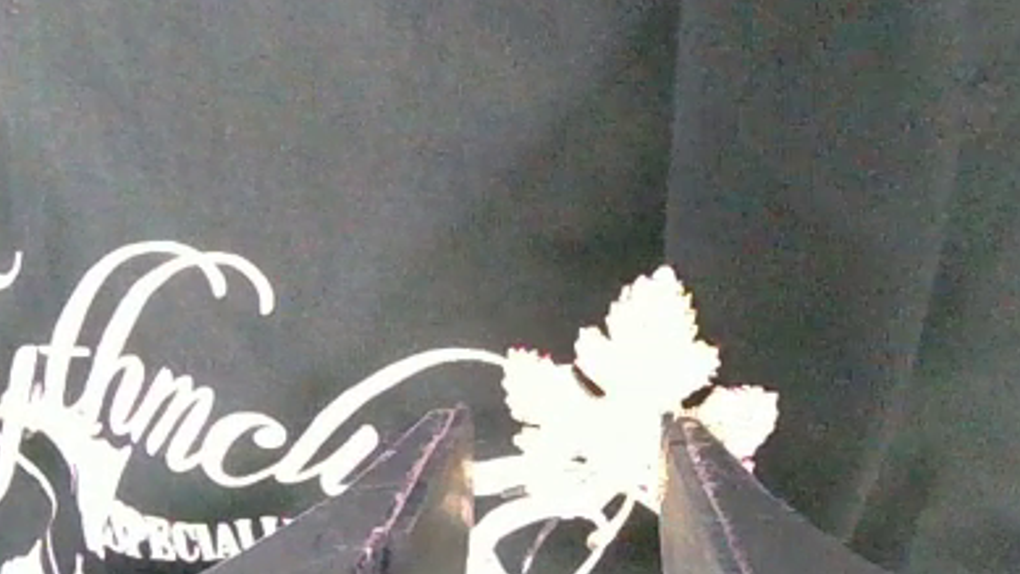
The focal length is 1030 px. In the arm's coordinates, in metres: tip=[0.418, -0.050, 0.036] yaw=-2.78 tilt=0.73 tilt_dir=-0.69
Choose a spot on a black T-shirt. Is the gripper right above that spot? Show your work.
Black T-shirt: pixel (221, 53)
Where the gripper would land: (591, 414)
Offset right in the picture ≈ -0.069 m
Offset up in the picture ≈ 0.055 m
Picture right, in the arm's axes = (cos(yaw), sin(yaw)) = (cos(-2.78), sin(-2.78)) = (-0.935, -0.354)
Picture up, in the arm's axes = (-sin(yaw), cos(yaw)) = (0.354, -0.935)
Move = offset right × picture right + offset up × picture up = -0.069 × (-0.935, -0.354) + 0.055 × (0.354, -0.935) = (0.084, -0.027) m
New position = tip + move = (0.418, -0.050) + (0.084, -0.027) = (0.502, -0.077) m
Distance to move = √(0.084² + (-0.027)²) = 0.088 m
Lined up (within 0.02 m)? 0.088 ≥ 0.02, so no
